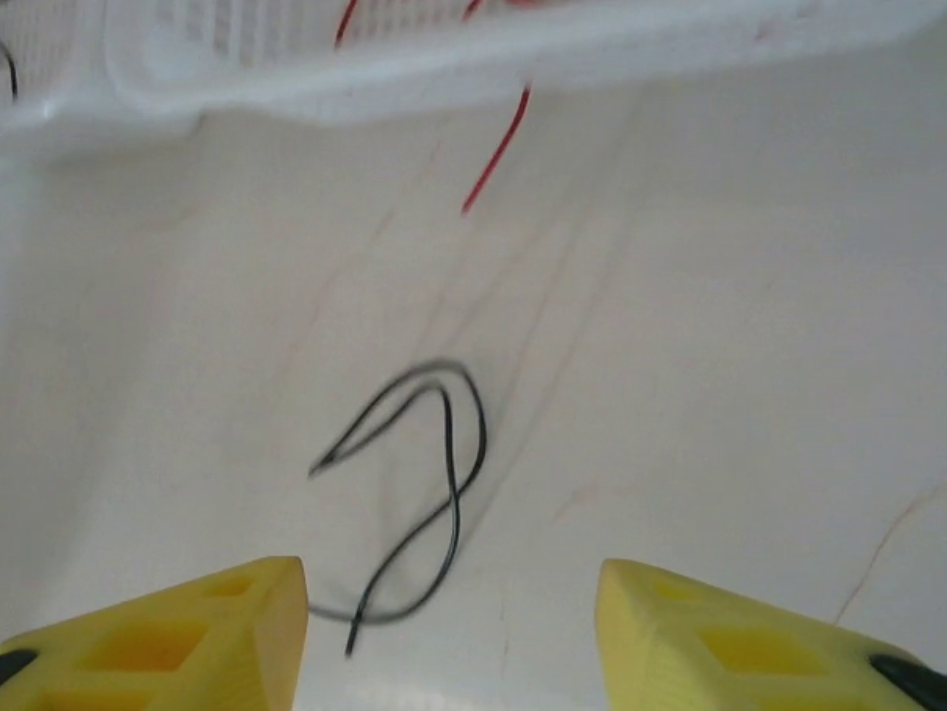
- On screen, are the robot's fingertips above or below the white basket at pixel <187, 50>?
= below
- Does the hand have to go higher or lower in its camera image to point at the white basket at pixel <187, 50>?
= up
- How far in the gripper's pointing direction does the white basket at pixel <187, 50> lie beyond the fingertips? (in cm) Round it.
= 23
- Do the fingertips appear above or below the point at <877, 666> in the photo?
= above
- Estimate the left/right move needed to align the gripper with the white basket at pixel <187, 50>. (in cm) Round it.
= left: 12
